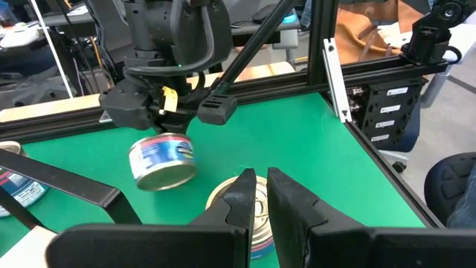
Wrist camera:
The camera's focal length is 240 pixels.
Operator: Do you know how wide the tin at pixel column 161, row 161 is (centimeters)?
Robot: approx. 7.7 cm
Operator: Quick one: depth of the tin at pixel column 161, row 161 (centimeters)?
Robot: approx. 28.3 cm
